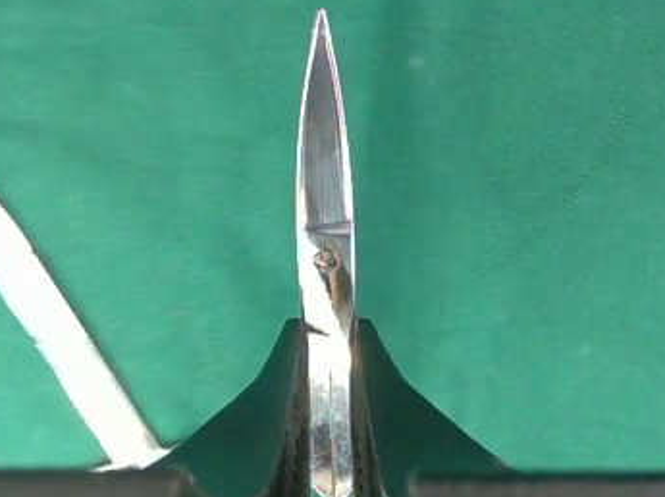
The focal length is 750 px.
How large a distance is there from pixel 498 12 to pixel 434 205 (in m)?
0.045

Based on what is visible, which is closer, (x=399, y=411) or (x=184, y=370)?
(x=399, y=411)

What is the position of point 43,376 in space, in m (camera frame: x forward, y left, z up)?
(0.196, 0.076, -0.033)

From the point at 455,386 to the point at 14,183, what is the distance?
0.390 feet

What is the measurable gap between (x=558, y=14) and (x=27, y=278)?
13.6 centimetres

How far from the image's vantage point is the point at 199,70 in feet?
0.517

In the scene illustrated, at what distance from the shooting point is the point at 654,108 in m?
0.160

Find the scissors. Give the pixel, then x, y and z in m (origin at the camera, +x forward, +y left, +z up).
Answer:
(324, 162), at (0.126, 0.001, 0.014)

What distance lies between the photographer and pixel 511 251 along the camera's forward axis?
6.95 inches

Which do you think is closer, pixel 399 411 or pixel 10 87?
pixel 399 411

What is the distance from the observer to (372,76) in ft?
0.517

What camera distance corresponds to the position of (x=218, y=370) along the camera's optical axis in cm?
19.4

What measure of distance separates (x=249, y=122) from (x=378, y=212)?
0.118ft

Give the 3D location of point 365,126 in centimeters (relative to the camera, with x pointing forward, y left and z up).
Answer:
(16.3, -0.7, 2.7)

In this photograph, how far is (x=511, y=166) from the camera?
0.546ft

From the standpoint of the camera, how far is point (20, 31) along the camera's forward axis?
0.154 metres

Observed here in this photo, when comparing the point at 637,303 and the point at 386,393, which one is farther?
the point at 637,303

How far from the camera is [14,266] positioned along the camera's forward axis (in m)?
0.180
